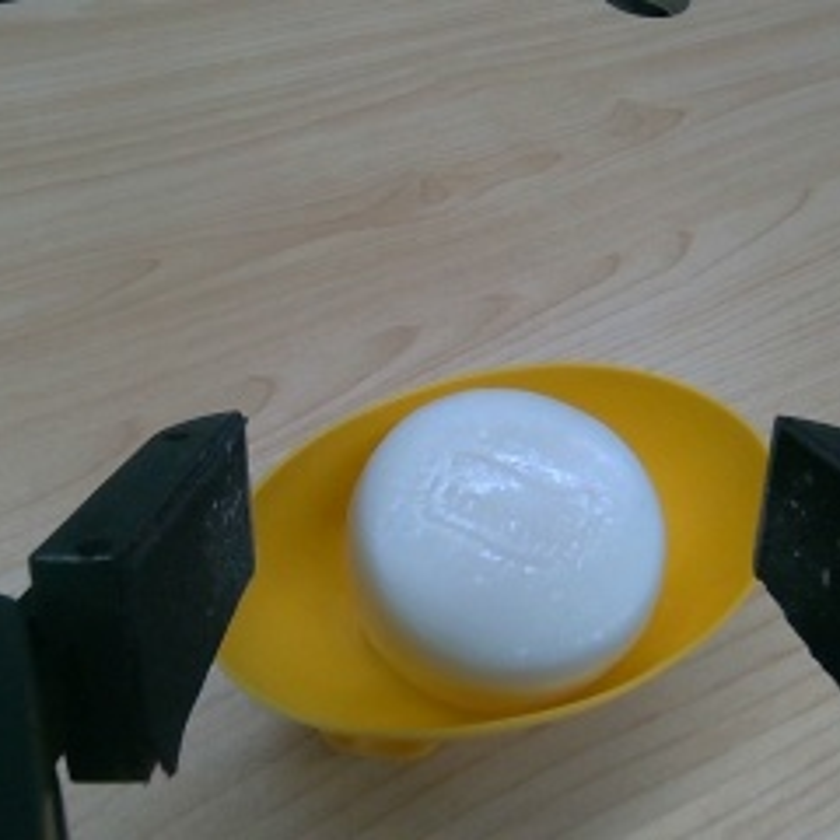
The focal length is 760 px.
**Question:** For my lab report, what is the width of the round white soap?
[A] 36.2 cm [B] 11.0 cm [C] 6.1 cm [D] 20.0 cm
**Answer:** C

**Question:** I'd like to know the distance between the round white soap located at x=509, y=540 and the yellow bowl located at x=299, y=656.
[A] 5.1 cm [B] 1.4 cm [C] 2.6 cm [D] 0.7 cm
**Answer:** A

